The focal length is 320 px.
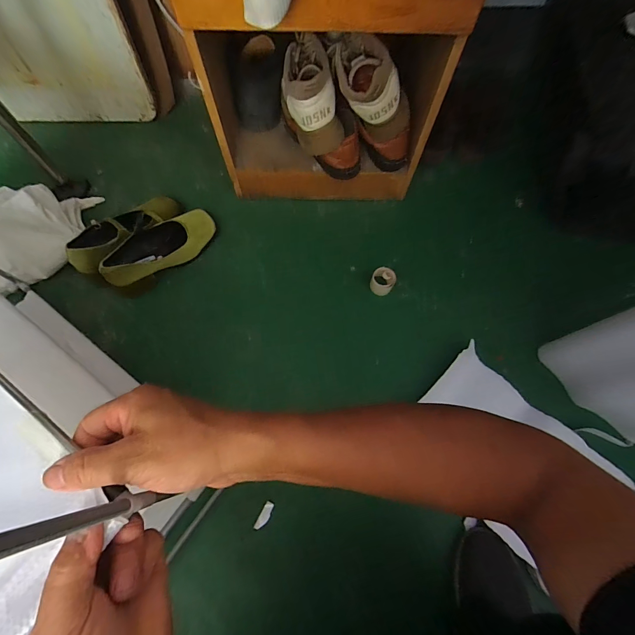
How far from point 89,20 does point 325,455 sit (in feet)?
3.12

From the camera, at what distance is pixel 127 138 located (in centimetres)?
82.5

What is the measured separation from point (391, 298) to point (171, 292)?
0.47 metres

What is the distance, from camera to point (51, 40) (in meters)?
0.70

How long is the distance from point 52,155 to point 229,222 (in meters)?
0.61

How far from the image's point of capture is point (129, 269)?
0.63 m

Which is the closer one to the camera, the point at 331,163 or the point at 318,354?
the point at 331,163

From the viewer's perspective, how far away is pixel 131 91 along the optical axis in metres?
0.78

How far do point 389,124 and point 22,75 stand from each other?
0.86 meters

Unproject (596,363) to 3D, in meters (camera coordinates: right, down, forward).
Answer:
(0.595, 0.097, 0.690)

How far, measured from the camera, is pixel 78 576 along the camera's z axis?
0.19m

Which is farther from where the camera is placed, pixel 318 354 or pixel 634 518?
pixel 318 354

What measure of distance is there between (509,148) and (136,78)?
2.857 feet

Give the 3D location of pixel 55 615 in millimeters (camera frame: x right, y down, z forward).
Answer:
(-148, 168, 183)

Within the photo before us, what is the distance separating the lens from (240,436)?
0.23 m

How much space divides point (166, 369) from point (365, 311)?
1.399 feet

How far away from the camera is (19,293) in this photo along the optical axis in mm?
659

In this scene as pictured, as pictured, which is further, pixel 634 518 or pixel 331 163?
pixel 331 163

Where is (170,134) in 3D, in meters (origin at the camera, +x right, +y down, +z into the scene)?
(-0.366, -0.456, 0.807)

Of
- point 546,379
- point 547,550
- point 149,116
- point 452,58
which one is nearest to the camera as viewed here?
point 547,550

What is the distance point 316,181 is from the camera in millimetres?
690

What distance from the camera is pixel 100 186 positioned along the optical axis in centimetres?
78.0

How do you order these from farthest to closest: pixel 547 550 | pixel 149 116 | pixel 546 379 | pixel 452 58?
pixel 149 116 > pixel 546 379 > pixel 452 58 > pixel 547 550
